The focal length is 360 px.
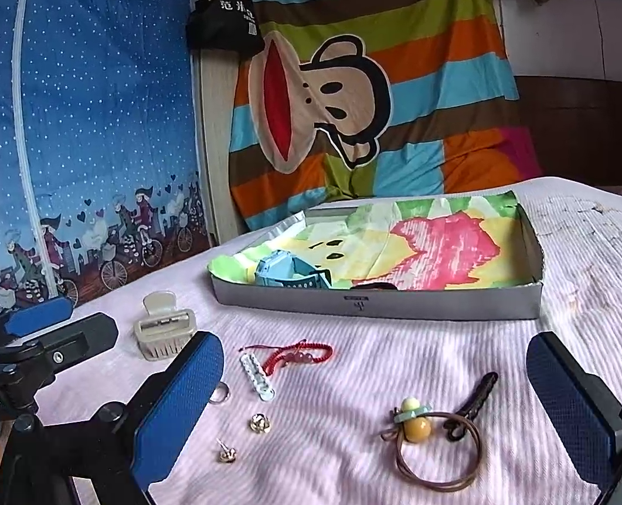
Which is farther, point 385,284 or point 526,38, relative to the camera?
point 526,38

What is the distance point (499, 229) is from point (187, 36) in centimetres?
136.9

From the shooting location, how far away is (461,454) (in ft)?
0.555

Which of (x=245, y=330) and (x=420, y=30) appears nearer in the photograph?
(x=245, y=330)

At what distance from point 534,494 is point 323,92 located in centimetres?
164.8

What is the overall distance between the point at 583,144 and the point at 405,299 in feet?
5.198

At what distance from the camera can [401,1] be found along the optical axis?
55.00 inches

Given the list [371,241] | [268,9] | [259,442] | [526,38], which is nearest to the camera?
[259,442]

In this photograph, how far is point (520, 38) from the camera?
128.6 cm

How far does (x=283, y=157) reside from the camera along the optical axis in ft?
4.855

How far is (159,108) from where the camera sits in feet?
3.680

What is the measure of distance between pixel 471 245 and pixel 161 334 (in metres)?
0.365

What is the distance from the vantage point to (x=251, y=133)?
61.04 inches

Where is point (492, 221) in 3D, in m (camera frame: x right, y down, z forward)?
(0.241, -0.040, 0.437)

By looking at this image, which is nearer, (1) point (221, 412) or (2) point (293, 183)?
(1) point (221, 412)

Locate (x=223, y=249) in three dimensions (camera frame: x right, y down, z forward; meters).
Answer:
(-0.130, -0.004, 0.521)

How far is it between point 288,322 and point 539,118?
1.586m

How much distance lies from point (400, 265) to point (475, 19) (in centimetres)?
151.0

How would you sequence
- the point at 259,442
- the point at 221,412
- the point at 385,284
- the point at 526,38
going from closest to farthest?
the point at 259,442, the point at 221,412, the point at 385,284, the point at 526,38

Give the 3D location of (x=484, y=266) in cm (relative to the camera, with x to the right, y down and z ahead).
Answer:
(19.0, 1.7, 36.5)

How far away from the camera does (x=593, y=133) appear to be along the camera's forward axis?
121.2 cm

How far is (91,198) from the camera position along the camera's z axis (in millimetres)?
909

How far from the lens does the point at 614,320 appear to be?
8.07 inches
